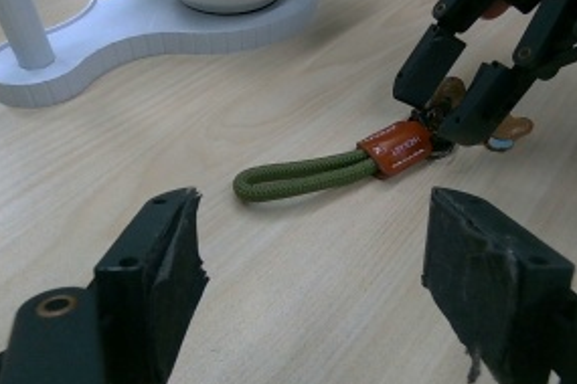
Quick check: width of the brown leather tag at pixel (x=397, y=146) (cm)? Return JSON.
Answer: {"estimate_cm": 2.3}
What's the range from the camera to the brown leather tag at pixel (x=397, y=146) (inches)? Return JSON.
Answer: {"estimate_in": 8.4}
